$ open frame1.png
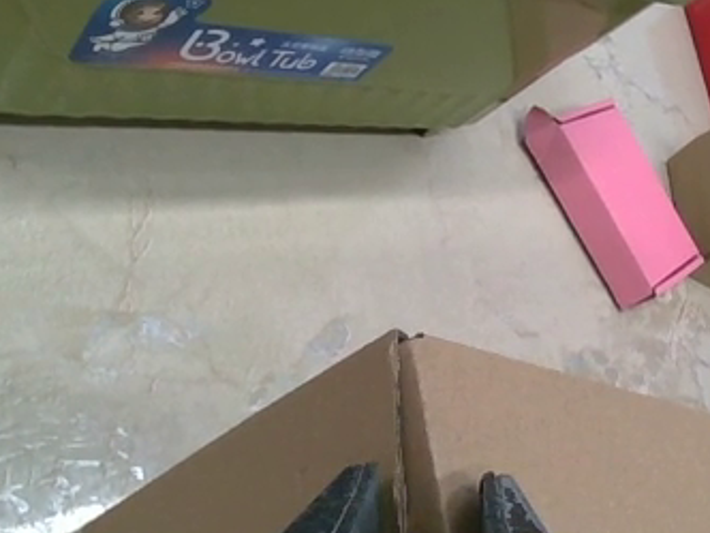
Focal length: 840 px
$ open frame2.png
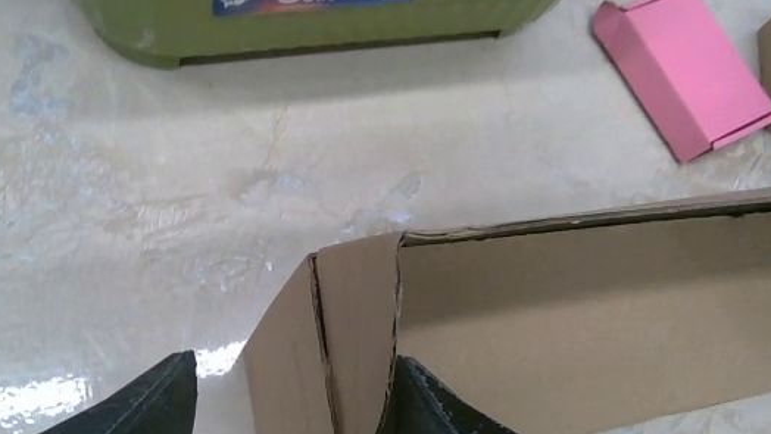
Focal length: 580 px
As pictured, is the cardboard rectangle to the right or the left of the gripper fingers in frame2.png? right
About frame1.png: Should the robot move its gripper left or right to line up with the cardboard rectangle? right
